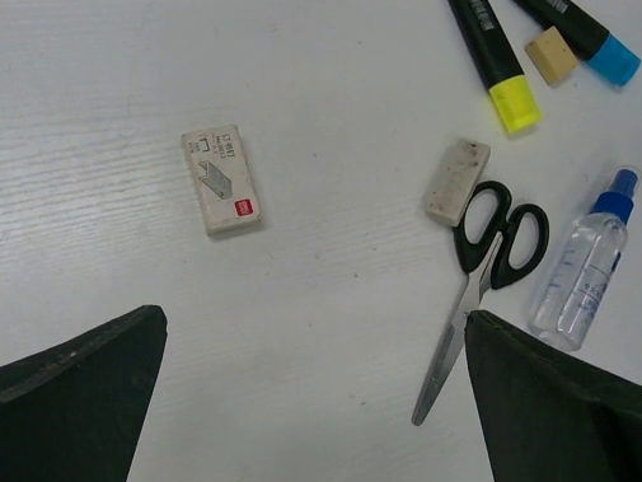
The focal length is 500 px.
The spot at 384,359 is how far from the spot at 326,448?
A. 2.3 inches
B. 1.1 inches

A. 2.3 inches

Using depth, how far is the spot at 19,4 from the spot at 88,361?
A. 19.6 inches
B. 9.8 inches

B. 9.8 inches

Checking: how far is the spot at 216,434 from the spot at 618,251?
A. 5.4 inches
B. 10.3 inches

B. 10.3 inches

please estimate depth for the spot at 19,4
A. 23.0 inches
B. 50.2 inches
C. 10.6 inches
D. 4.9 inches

C. 10.6 inches

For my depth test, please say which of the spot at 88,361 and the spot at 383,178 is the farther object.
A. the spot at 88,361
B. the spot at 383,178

B. the spot at 383,178

